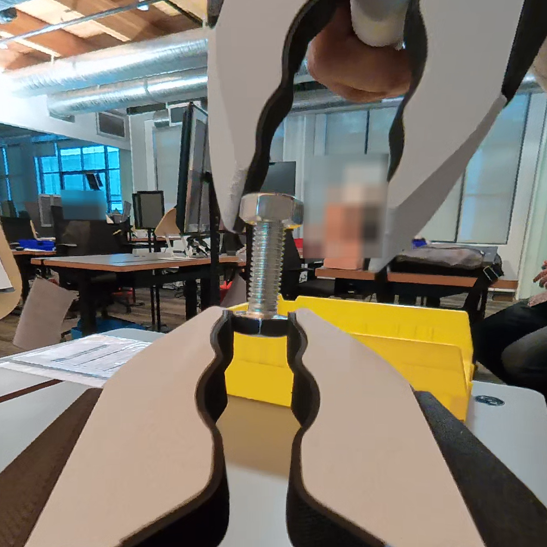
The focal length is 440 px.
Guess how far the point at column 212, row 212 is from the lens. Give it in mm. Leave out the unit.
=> 1287
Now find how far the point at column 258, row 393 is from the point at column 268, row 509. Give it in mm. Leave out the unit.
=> 210
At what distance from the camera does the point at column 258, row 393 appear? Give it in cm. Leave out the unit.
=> 51.0
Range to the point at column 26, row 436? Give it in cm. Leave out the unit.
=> 40.8
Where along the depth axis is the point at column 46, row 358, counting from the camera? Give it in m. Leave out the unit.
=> 0.668
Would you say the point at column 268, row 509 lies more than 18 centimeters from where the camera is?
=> Yep
